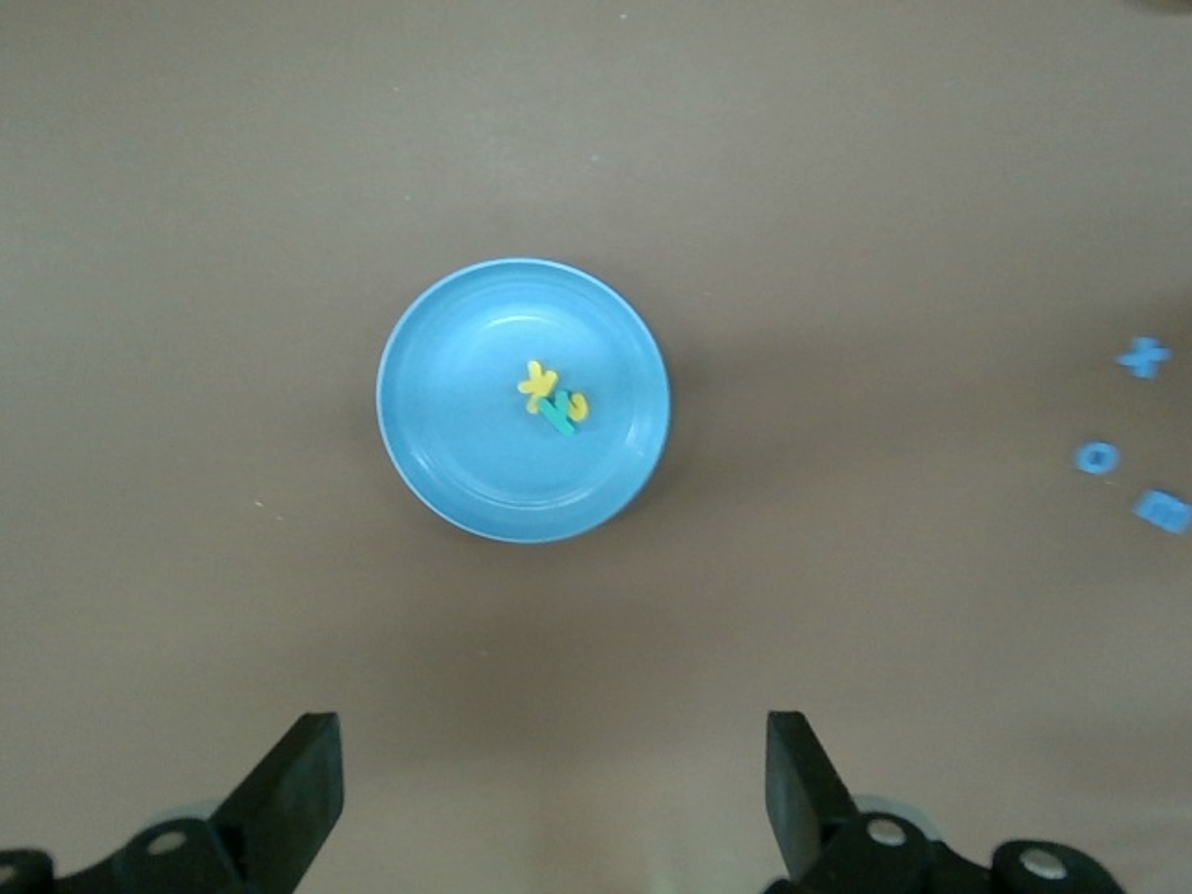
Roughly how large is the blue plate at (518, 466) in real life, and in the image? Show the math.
Physical span ~ 19.9 cm
Edges: (420, 298), (625, 503)
Span in the image = sqrt((625 - 420)**2 + (503 - 298)**2) = 290 px
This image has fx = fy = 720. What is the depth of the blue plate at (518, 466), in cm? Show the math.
Distance from the camera = focal length * physical span / span in the image = 720 * 19.9 / 290 = 49.4 cm
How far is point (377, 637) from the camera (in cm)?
56.2
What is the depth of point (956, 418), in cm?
53.5
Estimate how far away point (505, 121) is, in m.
0.466
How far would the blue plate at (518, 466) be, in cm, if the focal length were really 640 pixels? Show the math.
Distance from the camera = focal length * physical span / span in the image = 640 * 19.9 / 290 = 43.9 cm
